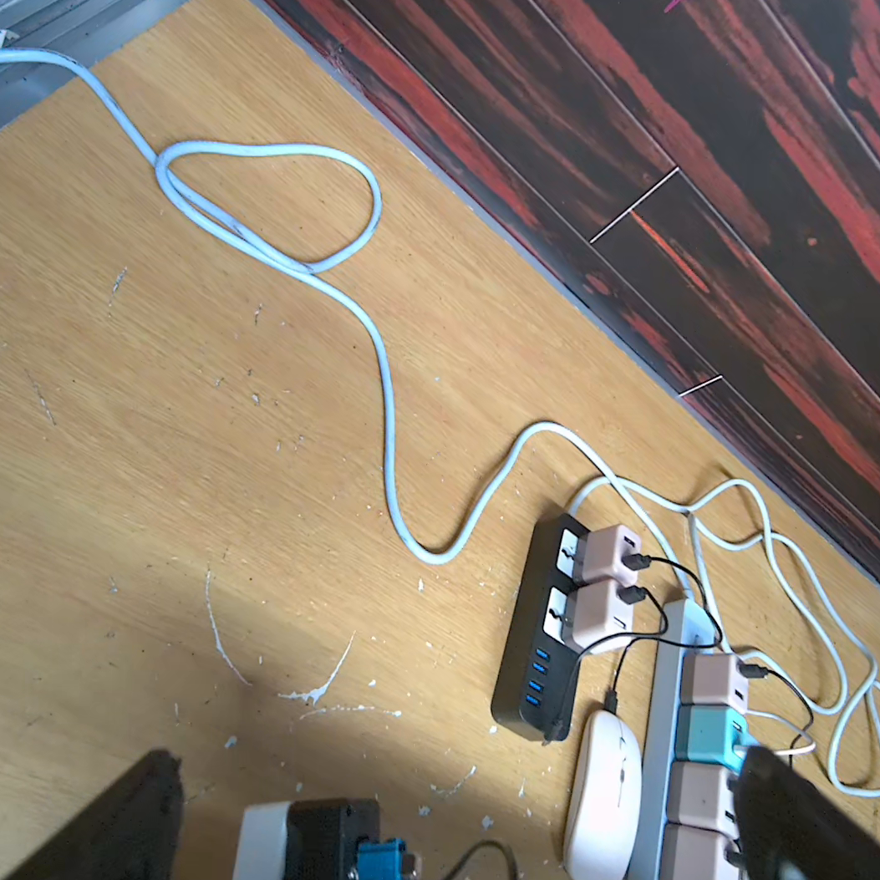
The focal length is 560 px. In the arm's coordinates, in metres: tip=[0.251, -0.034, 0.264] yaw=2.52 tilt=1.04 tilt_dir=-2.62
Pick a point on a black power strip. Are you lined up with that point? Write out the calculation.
Black power strip: pixel (535, 691)
Going straight down, the gripper lands at: (156, 749)
Error right in the image ≈ 0.235 m
Error up in the image ≈ 0.031 m
Image right, in the arm's axes = (cos(yaw), sin(yaw)) = (cos(2.52), sin(2.52)) = (-0.813, 0.582)
Image up, in the arm's axes = (-sin(yaw), cos(yaw)) = (-0.582, -0.813)
Move = error right * image right + error up * image up = 0.235 * (-0.813, 0.582) + 0.031 * (-0.582, -0.813) = (-0.209, 0.112) m
Target = tip + move = (0.251, -0.034) + (-0.209, 0.112) = (0.042, 0.078) m
Length of the move = sqrt((-0.209)^2 + 0.112^2) = 0.237 m
Lined up (within 0.02 m)? 0.237 >= 0.02, so no
